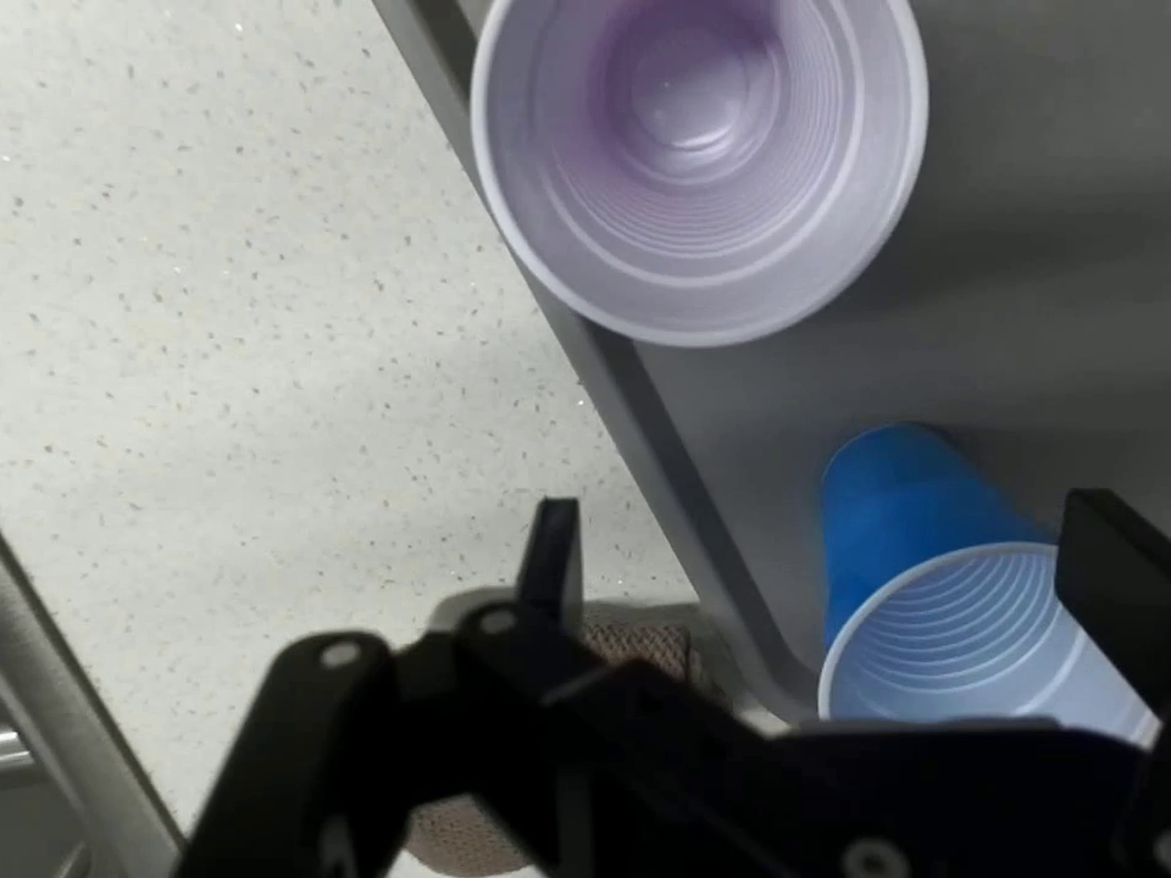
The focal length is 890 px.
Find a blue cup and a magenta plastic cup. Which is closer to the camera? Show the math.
Blue cup: pixel (956, 644), depth ≈ 26.0 cm
Magenta plastic cup: pixel (701, 126), depth ≈ 29.2 cm
Compare the depths: 26.0 < 29.2
Closer: blue cup
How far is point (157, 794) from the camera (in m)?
0.41
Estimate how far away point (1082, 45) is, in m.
0.28
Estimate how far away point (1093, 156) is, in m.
0.29
